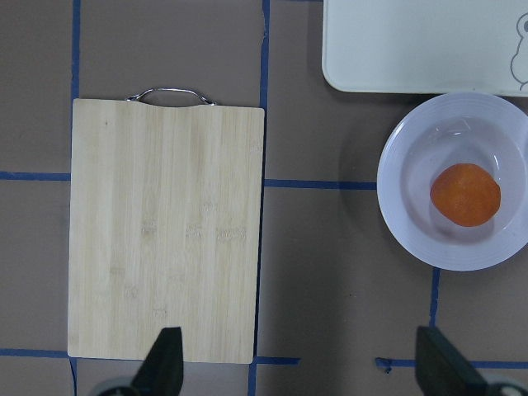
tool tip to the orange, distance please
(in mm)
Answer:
362 mm
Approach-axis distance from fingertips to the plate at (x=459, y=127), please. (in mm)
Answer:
341 mm
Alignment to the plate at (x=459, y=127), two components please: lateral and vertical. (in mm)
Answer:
229 mm to the right, 111 mm up
